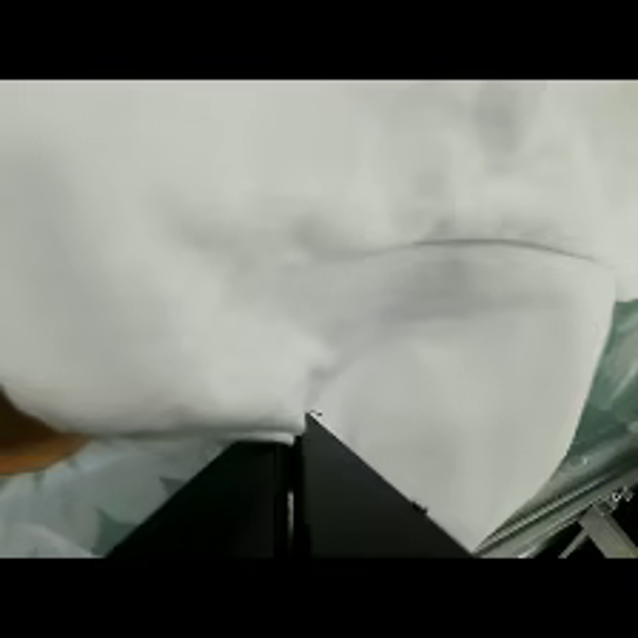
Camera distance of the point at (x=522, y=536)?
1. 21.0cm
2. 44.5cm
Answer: 2. 44.5cm
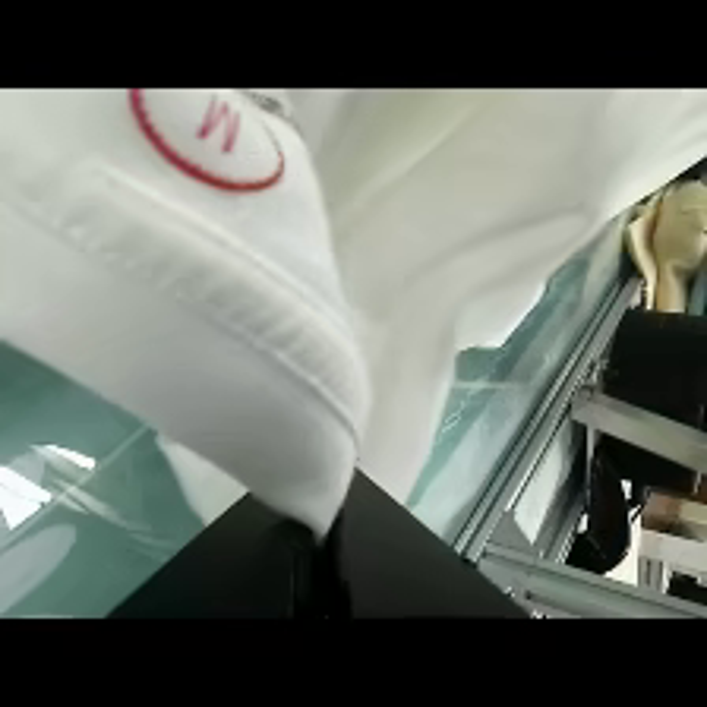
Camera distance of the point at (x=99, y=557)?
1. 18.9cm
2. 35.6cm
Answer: 1. 18.9cm
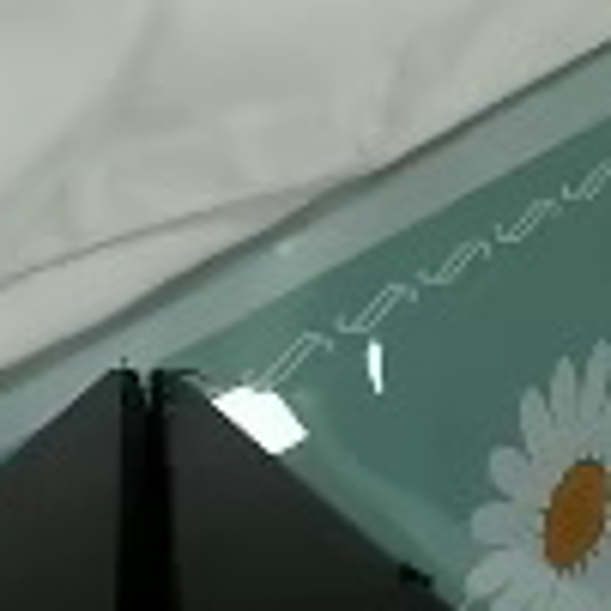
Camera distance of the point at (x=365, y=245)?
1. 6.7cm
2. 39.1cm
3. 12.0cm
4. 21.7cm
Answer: 2. 39.1cm
